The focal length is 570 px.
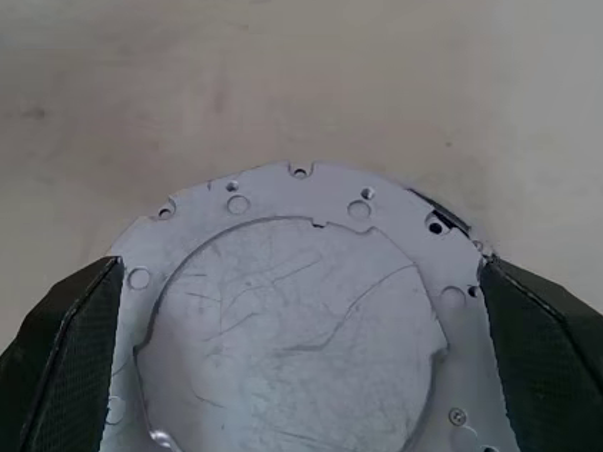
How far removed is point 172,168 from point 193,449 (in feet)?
0.342

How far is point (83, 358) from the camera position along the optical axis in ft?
0.258

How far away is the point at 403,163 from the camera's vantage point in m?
0.173

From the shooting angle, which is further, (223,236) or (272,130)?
(272,130)

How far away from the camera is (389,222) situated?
0.366 feet

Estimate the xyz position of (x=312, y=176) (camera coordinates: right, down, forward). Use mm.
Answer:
(2, -10, 117)

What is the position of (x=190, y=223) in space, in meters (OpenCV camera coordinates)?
(-0.022, 0.000, 0.112)

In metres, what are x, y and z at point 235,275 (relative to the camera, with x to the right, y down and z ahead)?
(-0.013, 0.009, 0.105)

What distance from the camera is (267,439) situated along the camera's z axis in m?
0.094

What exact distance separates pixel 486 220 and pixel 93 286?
112 mm

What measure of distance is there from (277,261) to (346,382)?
0.025m

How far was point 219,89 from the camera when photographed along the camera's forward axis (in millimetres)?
191

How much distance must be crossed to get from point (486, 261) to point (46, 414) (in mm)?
78

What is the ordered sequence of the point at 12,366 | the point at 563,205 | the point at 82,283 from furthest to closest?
the point at 563,205
the point at 82,283
the point at 12,366

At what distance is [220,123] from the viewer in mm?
185

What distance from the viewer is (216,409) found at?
9.6 cm

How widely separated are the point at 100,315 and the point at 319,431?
0.040 metres

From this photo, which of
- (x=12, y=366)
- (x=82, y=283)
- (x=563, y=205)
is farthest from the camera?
(x=563, y=205)

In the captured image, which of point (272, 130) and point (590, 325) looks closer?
point (590, 325)

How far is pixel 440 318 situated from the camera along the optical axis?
10.3 centimetres

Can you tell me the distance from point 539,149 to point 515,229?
1.16 inches

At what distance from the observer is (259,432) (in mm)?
94
